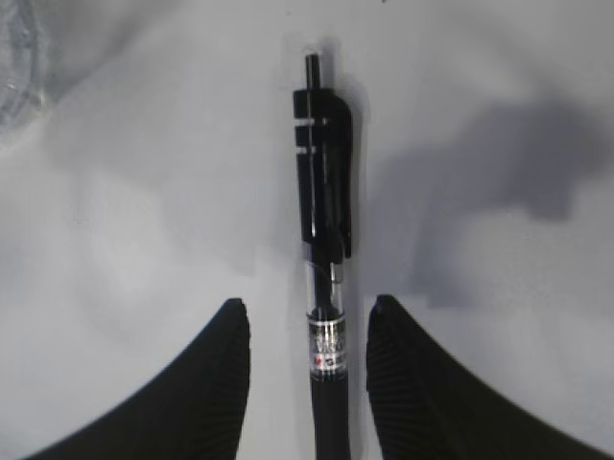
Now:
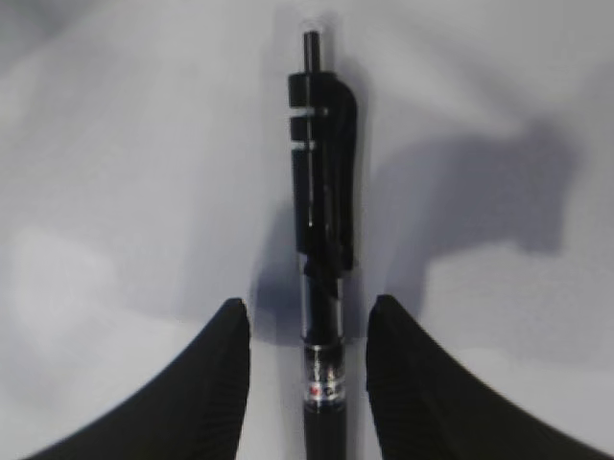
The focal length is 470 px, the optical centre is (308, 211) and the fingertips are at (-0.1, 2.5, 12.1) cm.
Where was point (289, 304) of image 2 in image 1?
[298, 283]
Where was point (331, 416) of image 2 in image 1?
[334, 384]
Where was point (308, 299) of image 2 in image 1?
[312, 282]
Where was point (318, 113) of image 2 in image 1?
[317, 123]
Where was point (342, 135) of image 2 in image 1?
[340, 141]
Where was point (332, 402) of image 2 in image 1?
[334, 371]
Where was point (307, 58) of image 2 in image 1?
[308, 77]
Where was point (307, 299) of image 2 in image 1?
[311, 282]
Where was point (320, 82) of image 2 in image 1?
[319, 97]
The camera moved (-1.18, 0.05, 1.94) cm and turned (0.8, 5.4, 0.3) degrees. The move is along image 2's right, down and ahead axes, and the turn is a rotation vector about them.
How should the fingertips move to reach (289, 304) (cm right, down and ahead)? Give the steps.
In image 1: (298, 283)
Lens distortion: small
Corrected for the turn = (298, 283) rotated by (-0.8, -5.4, -0.3) degrees = (254, 290)
Shift in x = 254 - 289 = -35 px
Pixels from centre = 254 - 308 = -54 px
Depth = (focal length · move right - pixels from centre · move ahead) / shift = (470 · (-1.18) - (-54) · 1.94) / (-35) = (-554.6 - (-104.76)) / (-35) = -449.84 / (-35) = 12.9 cm
Right of the camera = (x - centre x) · depth / focal length = (289 - 308) · 12.9 / 470 = -0.5 cm
Down from the camera = (y - centre y) · depth / focal length = (304 - 211) · 12.9 / 470 = 2.6 cm
Offset = (right, down, depth) - fingertips = (-0.5, 2.6, 12.9) - (-0.1, 2.5, 12.1) = (-0.4, 0.1, 0.8) cm
Between the fingers? maybe
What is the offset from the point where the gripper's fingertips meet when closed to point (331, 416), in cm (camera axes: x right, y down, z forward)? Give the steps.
In image 1: (334, 384)
Lens distortion: small
Corrected for the turn = (334, 384) rotated by (-0.8, -5.4, -0.3) degrees = (291, 391)
Shift in x = 291 - 331 = -40 px
Pixels from centre = 291 - 308 = -17 px
Depth = (focal length · move right - pixels from centre · move ahead) / shift = (470 · (-1.18) - (-17) · 1.94) / (-40) = (-554.6 - (-32.98)) / (-40) = -521.62 / (-40) = 13.0 cm
Right of the camera = (x - centre x) · depth / focal length = (331 - 308) · 13.0 / 470 = 0.6 cm
Down from the camera = (y - centre y) · depth / focal length = (416 - 211) · 13.0 / 470 = 5.7 cm
Offset = (right, down, depth) - fingertips = (0.6, 5.7, 13.0) - (-0.1, 2.5, 12.1) = (0.7, 3.2, 0.9) cm
Between the fingers? no
